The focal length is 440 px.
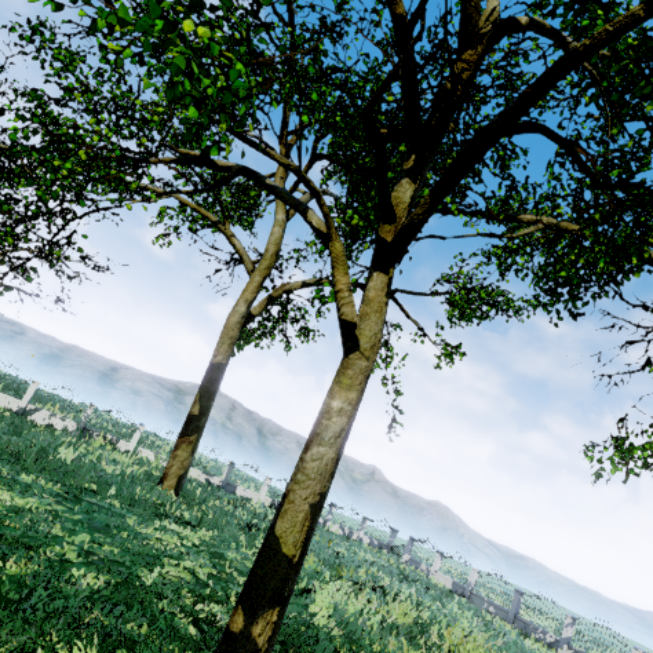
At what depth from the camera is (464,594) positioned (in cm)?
2728

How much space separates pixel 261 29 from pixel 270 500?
97.3 feet

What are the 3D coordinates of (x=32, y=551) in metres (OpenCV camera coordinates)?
(-5.91, 4.54, 8.39)

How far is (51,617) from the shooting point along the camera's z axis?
6257mm

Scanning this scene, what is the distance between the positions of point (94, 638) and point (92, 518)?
256 inches

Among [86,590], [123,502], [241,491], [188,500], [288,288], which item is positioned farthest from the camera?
[241,491]

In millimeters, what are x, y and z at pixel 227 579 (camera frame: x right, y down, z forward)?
(-2795, 7179, 11823)

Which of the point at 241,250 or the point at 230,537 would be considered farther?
the point at 241,250

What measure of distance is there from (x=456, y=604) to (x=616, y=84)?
23761 mm

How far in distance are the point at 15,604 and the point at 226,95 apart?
767 centimetres

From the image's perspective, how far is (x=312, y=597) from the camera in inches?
518

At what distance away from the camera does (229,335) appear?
21891 millimetres

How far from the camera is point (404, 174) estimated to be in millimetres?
9701

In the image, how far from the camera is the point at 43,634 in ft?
19.4

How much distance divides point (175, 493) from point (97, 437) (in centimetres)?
952

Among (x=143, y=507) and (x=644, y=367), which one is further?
(x=143, y=507)

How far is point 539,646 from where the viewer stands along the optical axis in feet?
67.5

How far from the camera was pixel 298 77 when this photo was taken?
7.11 metres

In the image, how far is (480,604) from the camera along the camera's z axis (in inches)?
1034

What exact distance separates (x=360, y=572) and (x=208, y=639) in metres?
14.3

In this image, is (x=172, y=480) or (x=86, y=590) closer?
(x=86, y=590)

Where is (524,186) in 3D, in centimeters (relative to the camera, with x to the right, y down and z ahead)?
(547, -380, 1272)

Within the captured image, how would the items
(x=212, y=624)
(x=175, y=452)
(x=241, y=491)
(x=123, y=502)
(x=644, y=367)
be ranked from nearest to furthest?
1. (x=212, y=624)
2. (x=644, y=367)
3. (x=123, y=502)
4. (x=175, y=452)
5. (x=241, y=491)
